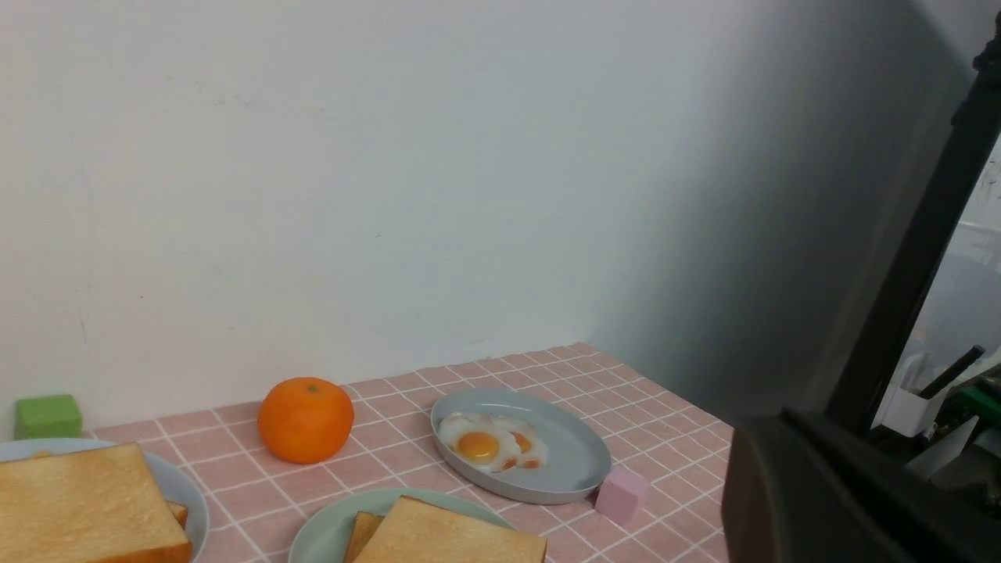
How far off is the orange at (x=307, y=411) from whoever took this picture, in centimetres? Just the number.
57.8
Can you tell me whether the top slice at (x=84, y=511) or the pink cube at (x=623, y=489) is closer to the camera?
top slice
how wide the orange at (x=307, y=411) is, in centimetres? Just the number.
7.7
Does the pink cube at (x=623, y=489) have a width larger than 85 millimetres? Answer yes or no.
no
